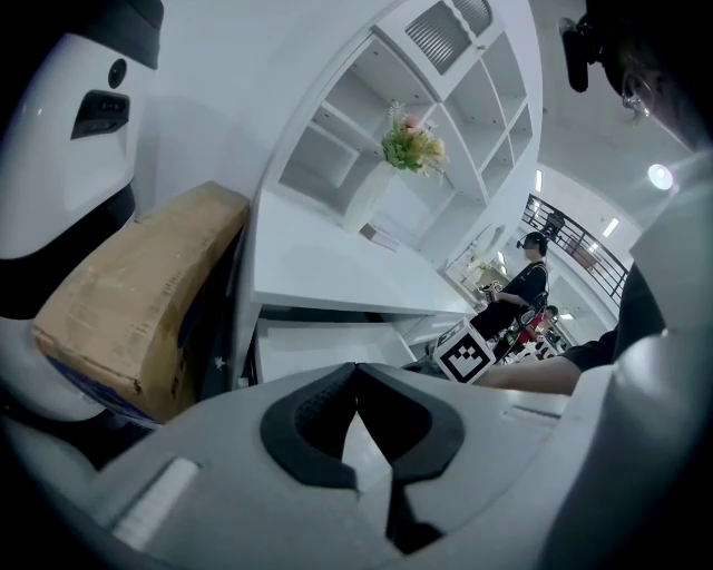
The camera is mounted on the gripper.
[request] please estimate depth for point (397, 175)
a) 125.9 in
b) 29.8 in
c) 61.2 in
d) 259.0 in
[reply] b
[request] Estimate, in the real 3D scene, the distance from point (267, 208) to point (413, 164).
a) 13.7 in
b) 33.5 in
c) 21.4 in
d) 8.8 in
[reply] a
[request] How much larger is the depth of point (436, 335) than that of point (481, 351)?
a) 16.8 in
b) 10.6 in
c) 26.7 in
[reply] a
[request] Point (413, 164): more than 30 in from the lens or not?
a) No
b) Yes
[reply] a
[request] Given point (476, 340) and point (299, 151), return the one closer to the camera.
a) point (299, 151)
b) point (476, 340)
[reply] b
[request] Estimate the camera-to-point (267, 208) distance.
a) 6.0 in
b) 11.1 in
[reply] b
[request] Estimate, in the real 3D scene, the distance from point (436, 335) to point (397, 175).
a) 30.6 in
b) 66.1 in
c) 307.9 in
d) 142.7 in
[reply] a
